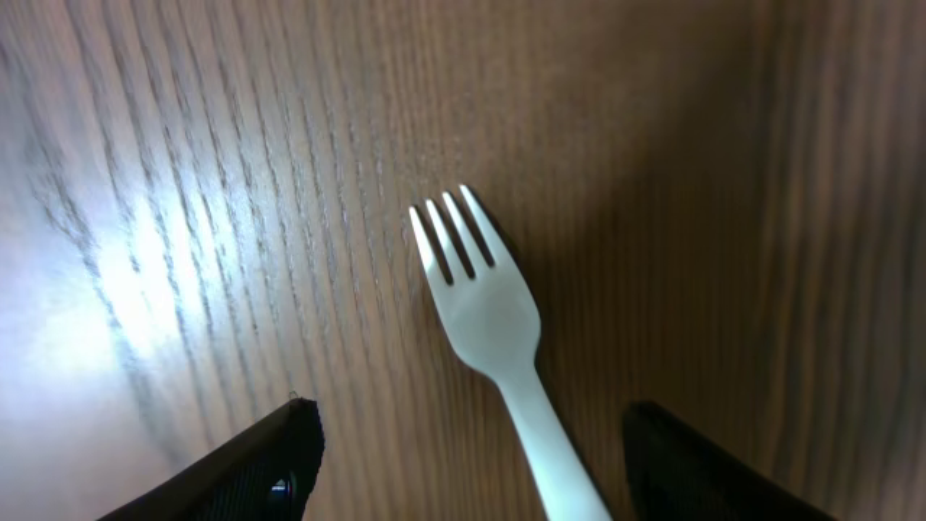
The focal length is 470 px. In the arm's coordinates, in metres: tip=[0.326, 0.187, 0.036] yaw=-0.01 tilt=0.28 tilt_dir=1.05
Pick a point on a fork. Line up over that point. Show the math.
Fork: pixel (486, 308)
Spot straight below the gripper: (441, 339)
Gap right in the picture ~ 0.013 m
Gap up in the picture ~ 0.011 m
Picture right, in the arm's axes = (cos(yaw), sin(yaw)) = (cos(-0.01), sin(-0.01)) = (1.000, -0.010)
Picture up, in the arm's axes = (-sin(yaw), cos(yaw)) = (0.010, 1.000)
Move = gap right * picture right + gap up * picture up = 0.013 * (1.000, -0.010) + 0.011 * (0.010, 1.000) = (0.013, 0.011) m
Target = tip + move = (0.326, 0.187) + (0.013, 0.011) = (0.339, 0.198) m
Length of the move = sqrt(0.013**2 + 0.011**2) = 0.017 m
Lined up before the move (within 0.02 m)? 0.017 < 0.02, so yes
